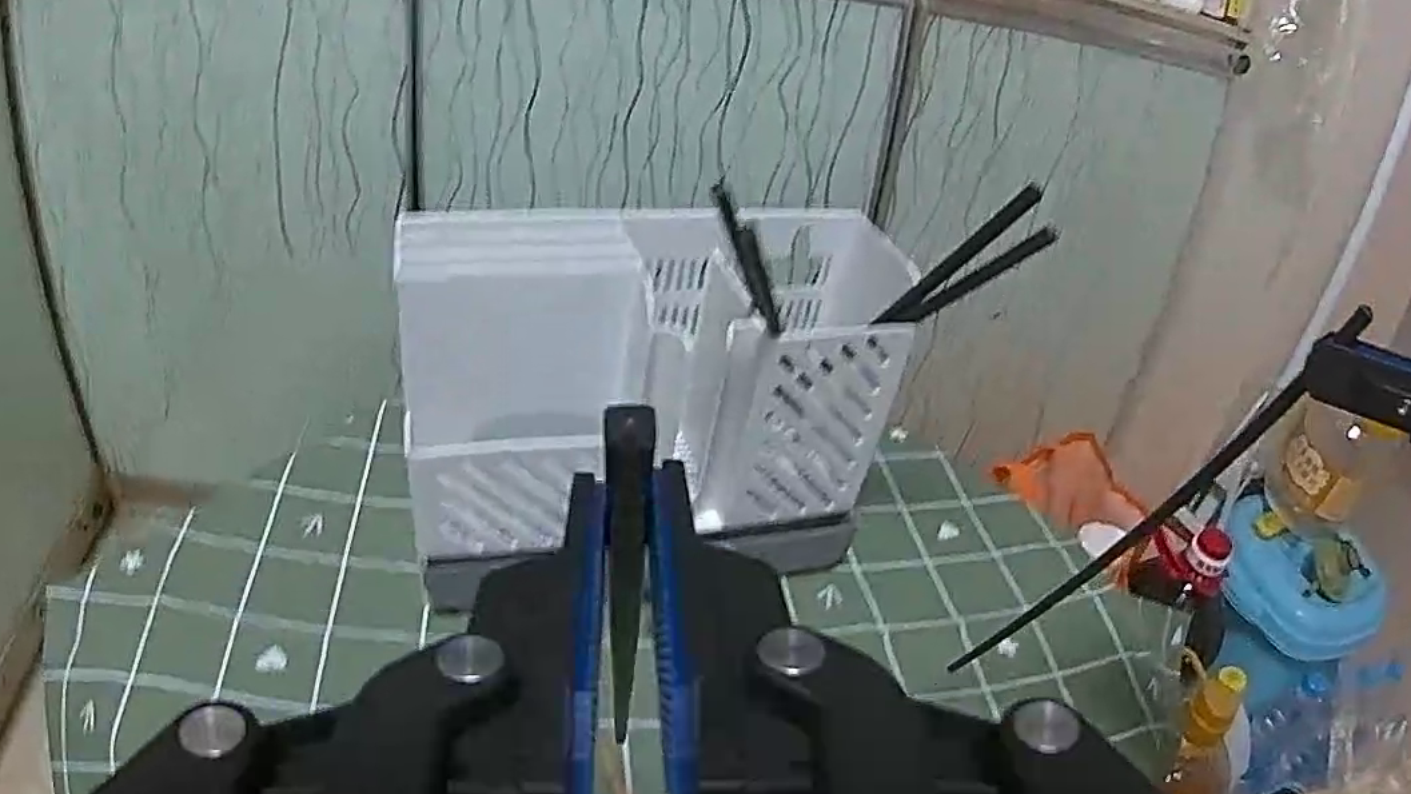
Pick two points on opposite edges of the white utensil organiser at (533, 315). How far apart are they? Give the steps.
Actual size ≈ 23.5 cm
Opposite edges: (404, 388), (901, 377)
Size in the image = sqrt((901 - 404)^2 + (388 - 377)^2) = 497 px
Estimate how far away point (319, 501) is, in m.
0.451
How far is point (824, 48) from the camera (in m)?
0.709
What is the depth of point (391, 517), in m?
0.453
